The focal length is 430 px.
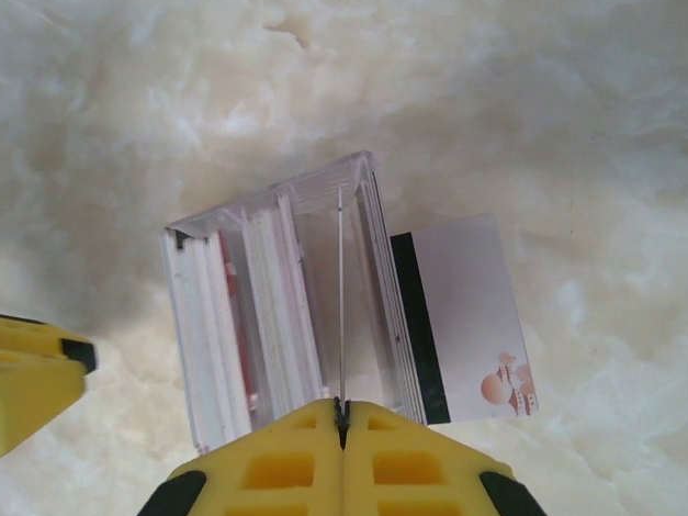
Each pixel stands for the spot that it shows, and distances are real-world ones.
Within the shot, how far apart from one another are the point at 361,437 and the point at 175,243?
0.122m

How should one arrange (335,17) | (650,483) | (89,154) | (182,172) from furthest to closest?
1. (89,154)
2. (182,172)
3. (335,17)
4. (650,483)

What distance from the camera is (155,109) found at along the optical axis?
0.806 feet

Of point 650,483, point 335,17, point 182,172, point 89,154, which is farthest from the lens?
point 89,154

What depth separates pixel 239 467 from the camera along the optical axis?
2.53 inches

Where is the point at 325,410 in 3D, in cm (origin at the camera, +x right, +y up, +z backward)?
(-0.4, -3.0, -8.4)

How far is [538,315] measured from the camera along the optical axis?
0.177 m

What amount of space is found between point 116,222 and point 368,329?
0.164 meters

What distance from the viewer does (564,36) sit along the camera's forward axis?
17.7 cm

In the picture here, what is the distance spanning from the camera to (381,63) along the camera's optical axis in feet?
0.664

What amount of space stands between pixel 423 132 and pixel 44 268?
24.7cm

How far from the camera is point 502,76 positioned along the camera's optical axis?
7.27 inches

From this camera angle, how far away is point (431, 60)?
7.67 inches

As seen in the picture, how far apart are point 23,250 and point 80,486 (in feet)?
0.502

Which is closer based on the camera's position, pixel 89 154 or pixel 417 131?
pixel 417 131

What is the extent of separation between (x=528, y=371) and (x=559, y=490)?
0.049m

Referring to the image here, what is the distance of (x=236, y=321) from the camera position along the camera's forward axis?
16.0 centimetres

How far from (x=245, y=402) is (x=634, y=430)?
0.490 feet

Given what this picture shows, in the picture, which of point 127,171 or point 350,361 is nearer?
point 350,361

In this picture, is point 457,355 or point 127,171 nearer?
point 457,355

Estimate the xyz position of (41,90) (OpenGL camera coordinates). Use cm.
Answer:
(-19.6, 10.8, -27.7)

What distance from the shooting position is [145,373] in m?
0.243

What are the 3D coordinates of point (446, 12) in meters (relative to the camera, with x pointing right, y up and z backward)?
(0.046, 0.110, -0.193)
